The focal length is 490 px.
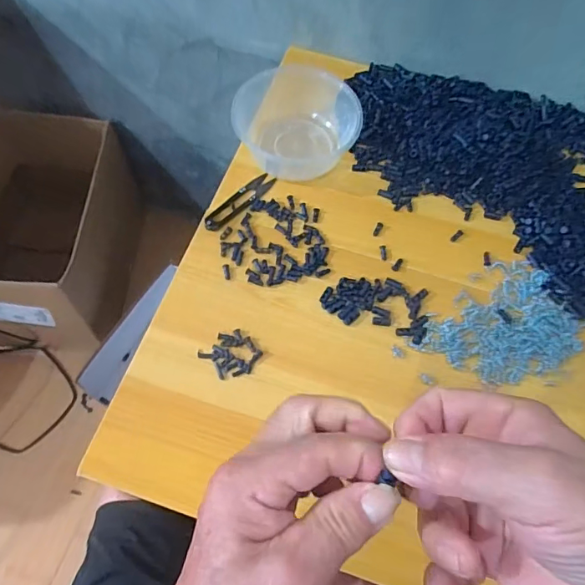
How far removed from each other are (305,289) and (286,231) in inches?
2.93

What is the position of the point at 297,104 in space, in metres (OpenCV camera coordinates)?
(0.007, -0.226, 0.590)

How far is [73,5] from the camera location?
0.750m

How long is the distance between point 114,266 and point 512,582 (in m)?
0.905

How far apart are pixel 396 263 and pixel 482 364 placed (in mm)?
134

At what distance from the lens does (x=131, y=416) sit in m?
0.449

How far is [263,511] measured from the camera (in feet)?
0.660

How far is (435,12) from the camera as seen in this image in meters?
0.583

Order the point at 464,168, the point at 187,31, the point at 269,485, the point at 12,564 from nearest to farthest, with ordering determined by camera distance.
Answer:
the point at 269,485
the point at 464,168
the point at 187,31
the point at 12,564

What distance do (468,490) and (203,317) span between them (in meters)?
0.348

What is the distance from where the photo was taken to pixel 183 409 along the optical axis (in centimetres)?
45.7

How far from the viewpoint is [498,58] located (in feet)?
1.975

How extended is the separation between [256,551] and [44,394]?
2.999ft

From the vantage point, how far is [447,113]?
0.604 m

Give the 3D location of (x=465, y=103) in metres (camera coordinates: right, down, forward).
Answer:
(0.215, -0.235, 0.612)

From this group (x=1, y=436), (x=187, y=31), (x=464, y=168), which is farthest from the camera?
(x=1, y=436)

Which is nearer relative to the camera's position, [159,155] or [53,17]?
[53,17]

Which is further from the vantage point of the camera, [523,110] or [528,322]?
[523,110]

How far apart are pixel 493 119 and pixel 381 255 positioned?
0.735 ft

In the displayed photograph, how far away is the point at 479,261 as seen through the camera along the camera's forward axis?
52.9cm

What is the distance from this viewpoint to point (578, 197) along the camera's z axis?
1.844 ft

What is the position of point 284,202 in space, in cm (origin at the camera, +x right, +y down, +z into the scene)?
(-0.9, -10.2, 55.9)
